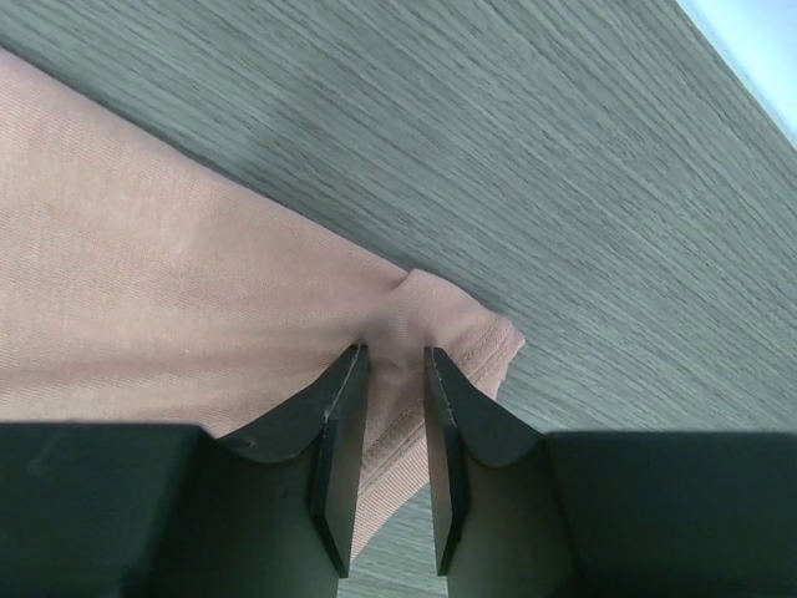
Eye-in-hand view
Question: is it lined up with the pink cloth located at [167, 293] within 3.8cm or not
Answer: No

